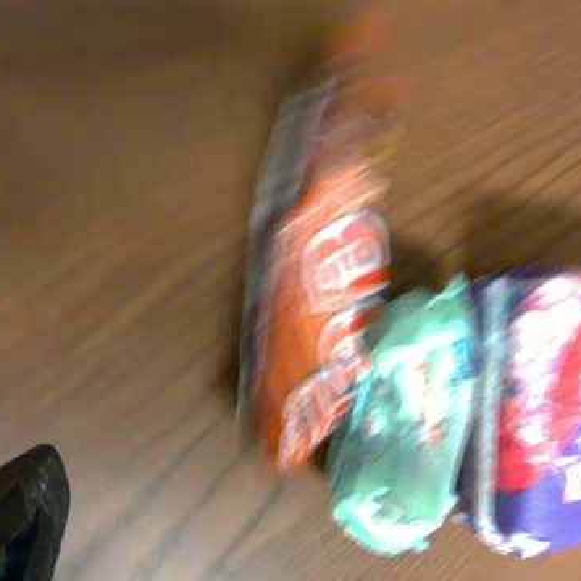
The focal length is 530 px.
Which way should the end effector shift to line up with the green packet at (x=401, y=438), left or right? right
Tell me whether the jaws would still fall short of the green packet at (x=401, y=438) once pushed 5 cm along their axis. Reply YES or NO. YES
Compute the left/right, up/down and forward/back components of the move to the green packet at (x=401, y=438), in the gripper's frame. 3.5 cm right, 7.4 cm down, 9.8 cm forward
